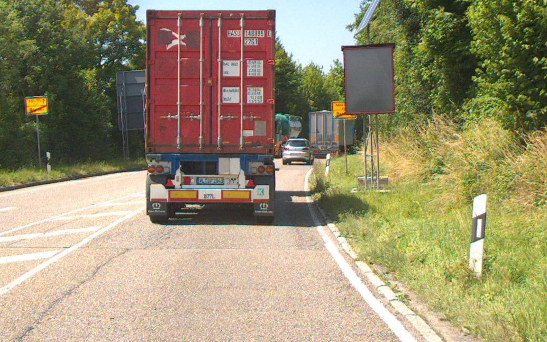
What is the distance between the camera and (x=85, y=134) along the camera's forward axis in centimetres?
4707

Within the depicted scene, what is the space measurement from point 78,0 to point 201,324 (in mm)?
51878

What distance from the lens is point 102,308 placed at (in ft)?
25.8

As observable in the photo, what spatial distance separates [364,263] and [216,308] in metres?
3.53

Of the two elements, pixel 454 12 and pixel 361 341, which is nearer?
pixel 361 341

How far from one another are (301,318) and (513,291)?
1.94 m

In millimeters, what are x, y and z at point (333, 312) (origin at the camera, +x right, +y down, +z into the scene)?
(532, 1202, 7697)

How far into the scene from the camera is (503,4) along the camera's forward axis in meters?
15.4

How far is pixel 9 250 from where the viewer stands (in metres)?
11.9

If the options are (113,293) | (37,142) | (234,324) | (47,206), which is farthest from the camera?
(37,142)

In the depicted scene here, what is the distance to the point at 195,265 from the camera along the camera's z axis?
10.6 meters

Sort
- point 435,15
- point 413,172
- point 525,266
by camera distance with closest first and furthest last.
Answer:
point 525,266 → point 413,172 → point 435,15

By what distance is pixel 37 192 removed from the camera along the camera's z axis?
84.4 feet

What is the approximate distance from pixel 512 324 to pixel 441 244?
12.7 feet

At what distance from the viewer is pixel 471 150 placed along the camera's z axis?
686 inches

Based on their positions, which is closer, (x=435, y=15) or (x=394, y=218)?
(x=394, y=218)

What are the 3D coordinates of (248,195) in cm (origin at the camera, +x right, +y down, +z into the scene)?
(-45, 42, 1528)

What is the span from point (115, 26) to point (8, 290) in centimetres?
4849

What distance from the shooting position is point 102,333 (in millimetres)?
6742

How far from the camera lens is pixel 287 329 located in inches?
276

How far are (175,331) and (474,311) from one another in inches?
99.5

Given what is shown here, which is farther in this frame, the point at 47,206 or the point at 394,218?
the point at 47,206

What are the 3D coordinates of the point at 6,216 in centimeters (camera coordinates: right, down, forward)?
(-545, 88, 1726)
